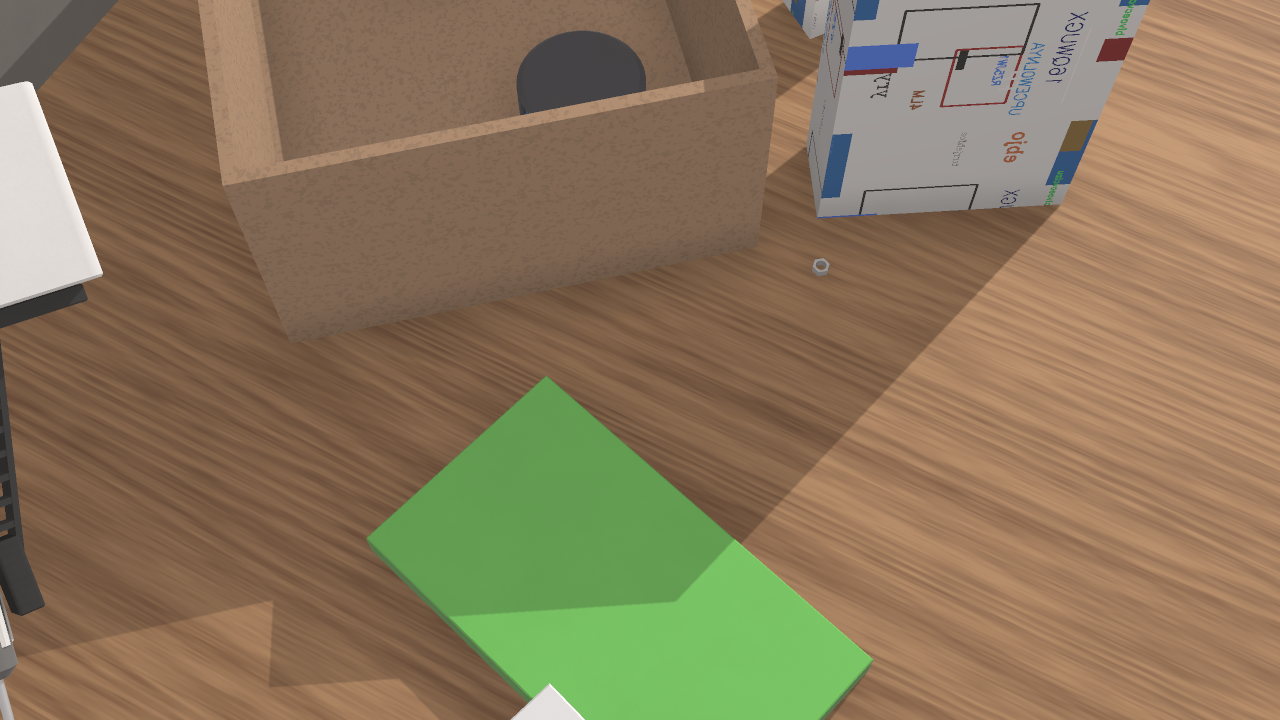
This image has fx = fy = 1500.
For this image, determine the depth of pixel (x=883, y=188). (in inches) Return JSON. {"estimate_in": 37.1}
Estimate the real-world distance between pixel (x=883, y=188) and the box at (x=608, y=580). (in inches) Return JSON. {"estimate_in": 12.1}
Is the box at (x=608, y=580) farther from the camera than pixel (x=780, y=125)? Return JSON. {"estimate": false}
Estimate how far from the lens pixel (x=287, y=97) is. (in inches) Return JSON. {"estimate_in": 39.9}
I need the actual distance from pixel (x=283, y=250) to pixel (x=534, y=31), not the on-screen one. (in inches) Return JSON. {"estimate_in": 11.4}
